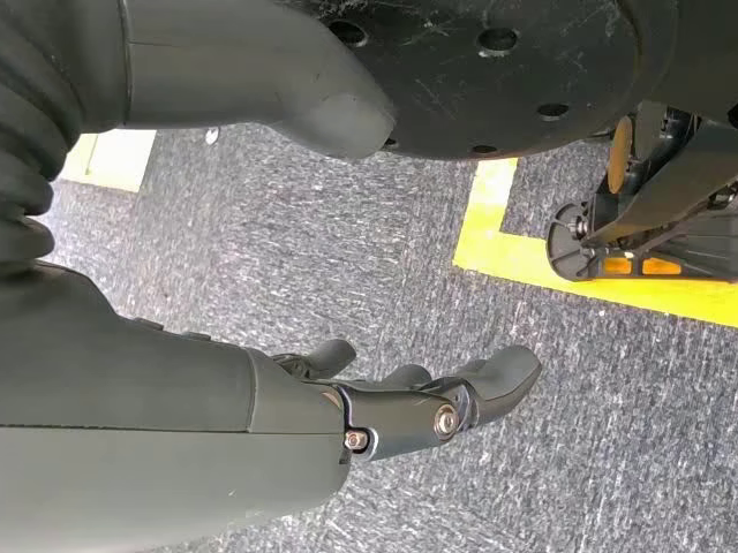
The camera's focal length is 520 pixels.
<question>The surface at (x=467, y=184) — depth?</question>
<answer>28.8 inches from the camera.</answer>
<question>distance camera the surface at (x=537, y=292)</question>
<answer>Estimated at 25.3 inches.</answer>
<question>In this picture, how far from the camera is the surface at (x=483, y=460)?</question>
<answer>Around 25.1 inches.</answer>
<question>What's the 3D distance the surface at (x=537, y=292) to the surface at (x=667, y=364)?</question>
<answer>Straight line: 6.6 inches.</answer>
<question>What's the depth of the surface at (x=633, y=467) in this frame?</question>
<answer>The depth is 21.3 inches.</answer>
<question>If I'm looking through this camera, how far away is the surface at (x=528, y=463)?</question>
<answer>The surface at (x=528, y=463) sits about 23.9 inches away.</answer>
